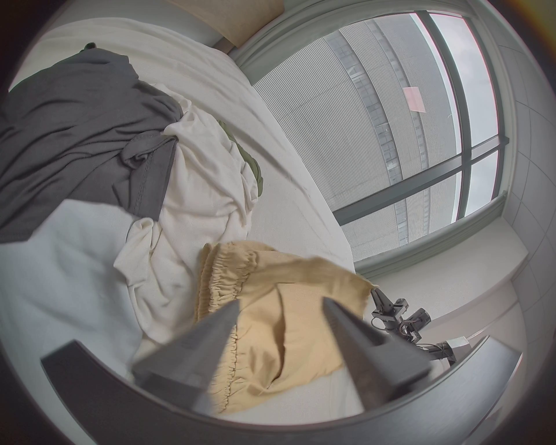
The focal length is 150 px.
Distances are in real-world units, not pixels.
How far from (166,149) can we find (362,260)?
1.988 metres

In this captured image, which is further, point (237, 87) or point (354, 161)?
point (354, 161)

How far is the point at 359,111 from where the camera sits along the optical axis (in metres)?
0.860

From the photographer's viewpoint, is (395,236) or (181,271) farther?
(395,236)

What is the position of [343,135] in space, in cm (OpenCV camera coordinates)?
(52.7, -69.6, 102.0)

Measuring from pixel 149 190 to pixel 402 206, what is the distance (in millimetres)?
1903

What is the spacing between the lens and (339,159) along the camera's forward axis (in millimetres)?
1166

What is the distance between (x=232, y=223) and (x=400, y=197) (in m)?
1.508

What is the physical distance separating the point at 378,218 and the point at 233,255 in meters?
1.817

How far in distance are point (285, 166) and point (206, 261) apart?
0.456 m

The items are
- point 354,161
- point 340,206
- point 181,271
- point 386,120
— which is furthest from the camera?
point 340,206

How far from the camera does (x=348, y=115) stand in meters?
0.901

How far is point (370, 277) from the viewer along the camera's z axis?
1757 mm

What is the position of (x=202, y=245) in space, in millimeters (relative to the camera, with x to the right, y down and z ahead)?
(-70, 21, 131)

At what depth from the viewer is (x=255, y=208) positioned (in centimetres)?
28.3

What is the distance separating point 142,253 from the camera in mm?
83

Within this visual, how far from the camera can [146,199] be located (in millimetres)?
96

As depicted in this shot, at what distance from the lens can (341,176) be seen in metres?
1.265

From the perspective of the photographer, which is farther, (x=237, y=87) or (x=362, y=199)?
(x=362, y=199)

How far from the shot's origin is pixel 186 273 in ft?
0.381

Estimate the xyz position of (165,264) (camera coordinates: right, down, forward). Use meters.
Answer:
(-0.091, 0.034, 0.101)

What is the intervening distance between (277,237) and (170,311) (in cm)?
23.8

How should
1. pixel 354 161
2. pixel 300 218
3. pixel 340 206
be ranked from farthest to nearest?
pixel 340 206 > pixel 354 161 > pixel 300 218
